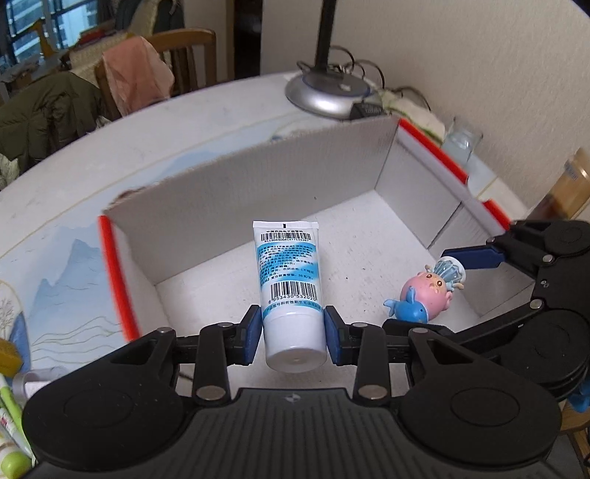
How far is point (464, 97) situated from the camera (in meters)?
0.43

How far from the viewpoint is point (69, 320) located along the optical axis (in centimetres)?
21.1

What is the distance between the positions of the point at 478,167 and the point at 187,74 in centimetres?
115.2

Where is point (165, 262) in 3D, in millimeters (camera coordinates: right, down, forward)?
(-113, 15, 228)

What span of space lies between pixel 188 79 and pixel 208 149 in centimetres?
91.2

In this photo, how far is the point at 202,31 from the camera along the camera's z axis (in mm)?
728

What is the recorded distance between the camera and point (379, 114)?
0.38m

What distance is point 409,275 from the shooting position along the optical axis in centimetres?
27.2

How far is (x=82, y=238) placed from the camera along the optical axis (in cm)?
26.5

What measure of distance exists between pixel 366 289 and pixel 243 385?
145mm

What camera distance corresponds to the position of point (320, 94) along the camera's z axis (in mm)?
419

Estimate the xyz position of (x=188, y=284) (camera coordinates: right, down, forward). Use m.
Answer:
(-0.098, 0.037, 0.248)

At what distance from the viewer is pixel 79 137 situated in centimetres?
80.8

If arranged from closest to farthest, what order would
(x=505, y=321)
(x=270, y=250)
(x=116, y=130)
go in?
(x=505, y=321) → (x=270, y=250) → (x=116, y=130)

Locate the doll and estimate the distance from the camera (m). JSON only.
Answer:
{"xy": [428, 293], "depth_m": 0.166}

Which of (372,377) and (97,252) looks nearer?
(372,377)

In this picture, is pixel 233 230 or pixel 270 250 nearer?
pixel 270 250

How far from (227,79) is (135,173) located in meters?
2.02
